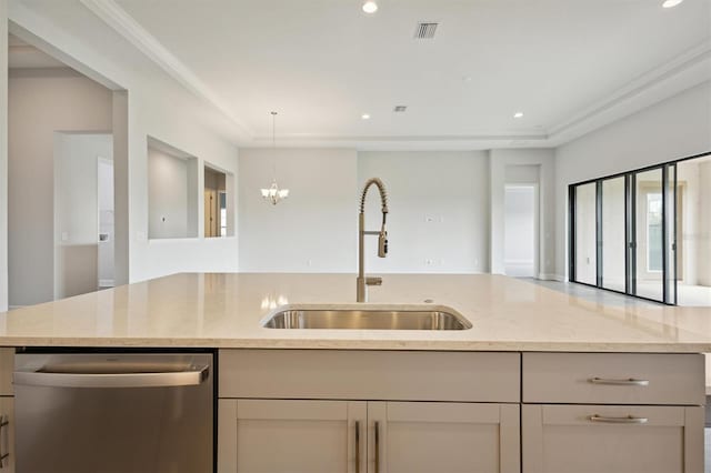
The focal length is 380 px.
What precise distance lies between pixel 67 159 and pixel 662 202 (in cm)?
837

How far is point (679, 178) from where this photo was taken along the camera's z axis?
512 centimetres

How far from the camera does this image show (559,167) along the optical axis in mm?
8016

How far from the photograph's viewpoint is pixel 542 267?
8.30m

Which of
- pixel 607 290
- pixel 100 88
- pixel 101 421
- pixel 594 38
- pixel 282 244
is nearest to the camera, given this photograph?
pixel 101 421

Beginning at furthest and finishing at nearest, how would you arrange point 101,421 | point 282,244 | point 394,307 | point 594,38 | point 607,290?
point 282,244 > point 607,290 > point 594,38 > point 394,307 > point 101,421

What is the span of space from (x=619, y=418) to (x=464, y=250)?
778cm

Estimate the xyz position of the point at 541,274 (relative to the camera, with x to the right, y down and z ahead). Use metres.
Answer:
(4.09, 0.84, 8.32)

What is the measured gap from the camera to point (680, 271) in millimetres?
5176

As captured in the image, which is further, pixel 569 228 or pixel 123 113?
pixel 569 228

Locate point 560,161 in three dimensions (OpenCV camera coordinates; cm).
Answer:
(430, -157, 796)

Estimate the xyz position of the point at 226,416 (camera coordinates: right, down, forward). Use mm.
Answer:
(-331, 462, 969)

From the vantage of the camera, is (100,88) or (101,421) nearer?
(101,421)

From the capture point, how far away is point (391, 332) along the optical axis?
3.34 feet

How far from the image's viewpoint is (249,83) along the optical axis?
4.85m

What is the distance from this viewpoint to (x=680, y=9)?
10.6 feet

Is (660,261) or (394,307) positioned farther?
(660,261)

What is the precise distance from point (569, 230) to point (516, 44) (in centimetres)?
521

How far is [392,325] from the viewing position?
146 cm

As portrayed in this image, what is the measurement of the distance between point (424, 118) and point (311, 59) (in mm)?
2746

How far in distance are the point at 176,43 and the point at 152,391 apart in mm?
3890

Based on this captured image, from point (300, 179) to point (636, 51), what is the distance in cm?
582

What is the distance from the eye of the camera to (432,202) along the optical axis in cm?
852
